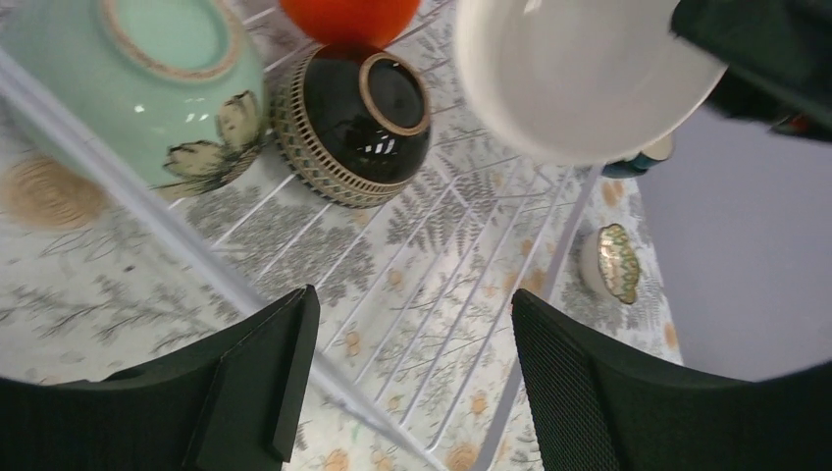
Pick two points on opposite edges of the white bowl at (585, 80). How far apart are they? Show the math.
Real size ≈ 10.5 cm
Edges: (461, 82), (716, 82)
Apparent size = 716 − 461 = 255 px
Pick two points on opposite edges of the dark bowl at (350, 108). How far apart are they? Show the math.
Real size ≈ 10.1 cm
Edges: (351, 45), (351, 206)
Apparent size = 206 − 45 = 161 px
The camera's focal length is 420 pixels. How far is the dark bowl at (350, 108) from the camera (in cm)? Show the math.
Distance from the camera = focal length × real size / apparent size = 420 × 10.1 / 161 = 26.3 cm
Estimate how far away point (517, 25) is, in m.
0.207
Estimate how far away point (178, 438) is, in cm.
6.3
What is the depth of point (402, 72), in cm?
27.0
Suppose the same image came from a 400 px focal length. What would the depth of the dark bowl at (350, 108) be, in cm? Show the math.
Distance from the camera = focal length × real size / apparent size = 400 × 10.1 / 161 = 25.1 cm
